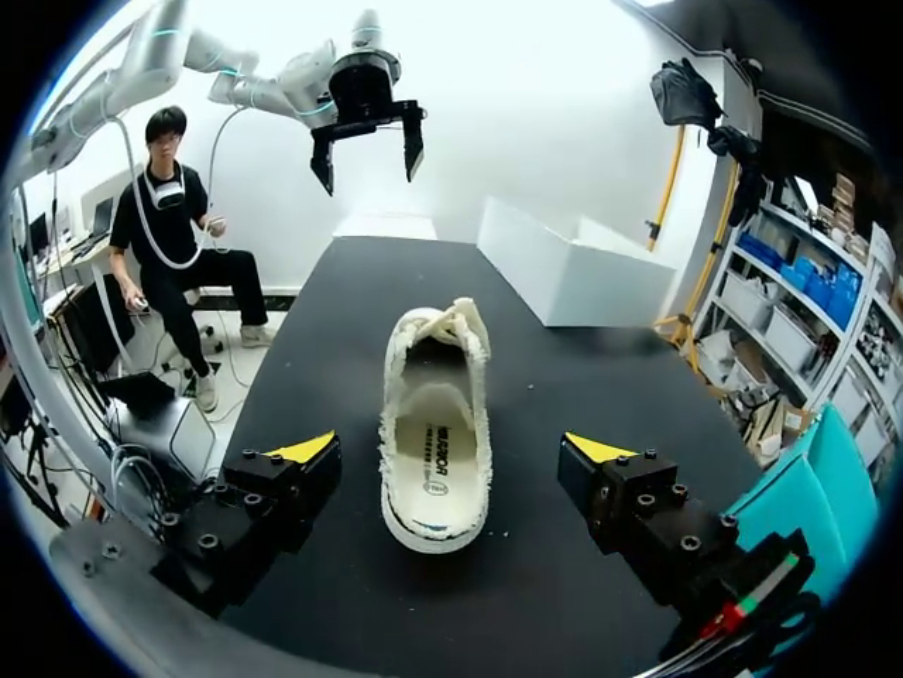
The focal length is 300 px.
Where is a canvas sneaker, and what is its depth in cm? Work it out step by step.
Position in the image: (435, 410)
Opposite edges: (378, 426), (488, 425)
Span in pixels = √((488 - 378)² + (426 - 425)²) = 110 px
Real span ≈ 7.6 cm
Depth = focal length × real span / span in pixels = 300 × 7.6 / 110 = 20.7 cm
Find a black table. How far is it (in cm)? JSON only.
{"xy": [593, 382], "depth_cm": 35.9}
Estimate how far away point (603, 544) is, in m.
0.068
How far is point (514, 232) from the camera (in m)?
0.547
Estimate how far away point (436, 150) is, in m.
1.326
